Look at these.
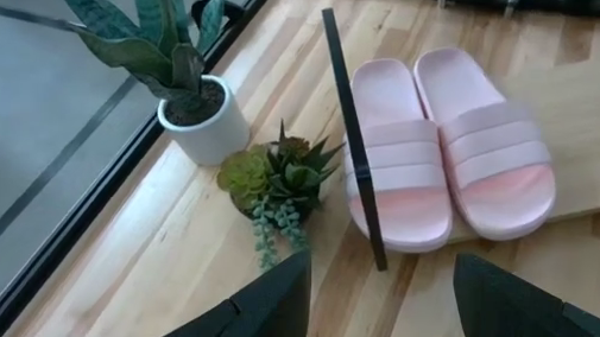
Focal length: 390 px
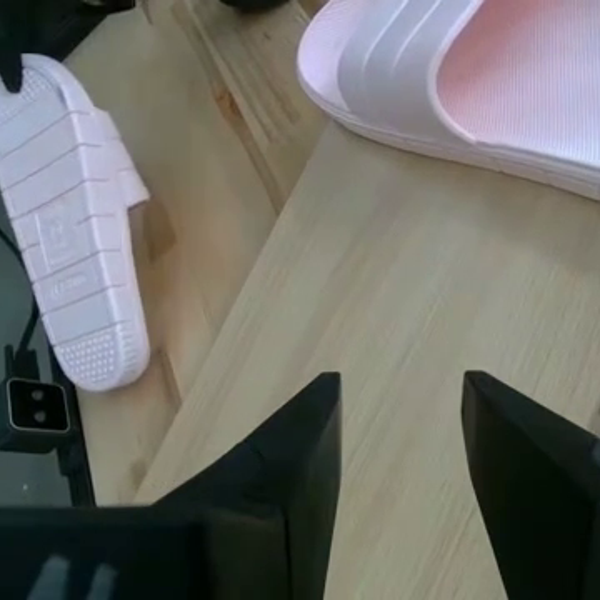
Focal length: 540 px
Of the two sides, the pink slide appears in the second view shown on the left.
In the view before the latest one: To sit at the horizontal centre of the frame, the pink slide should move left.
